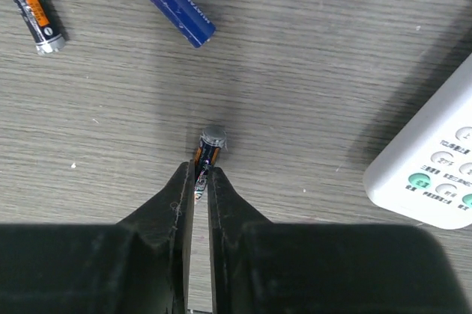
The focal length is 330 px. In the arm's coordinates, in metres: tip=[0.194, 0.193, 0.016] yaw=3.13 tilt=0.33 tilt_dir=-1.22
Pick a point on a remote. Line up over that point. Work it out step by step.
Remote: at (444, 172)
Spot straight below the gripper: (202, 162)
Error right in the picture ≈ 0.094 m
Error up in the picture ≈ 0.020 m, ignoring height (the point only appears below the landing spot because of the viewpoint)
Picture right, in the arm's axes = (cos(yaw), sin(yaw)) = (cos(3.13), sin(3.13)) = (-1.000, 0.012)
Picture up, in the arm's axes = (-sin(yaw), cos(yaw)) = (-0.012, -1.000)
Move = error right · picture right + error up · picture up = 0.094 · (-1.000, 0.012) + 0.020 · (-0.012, -1.000) = (-0.094, -0.019) m
Goal = tip + move = (0.194, 0.193) + (-0.094, -0.019) = (0.100, 0.174) m
Length of the move = √((-0.094)² + (-0.019)²) = 0.096 m
Lined up before the move (within 0.02 m)? 0.096 ≥ 0.02, so no
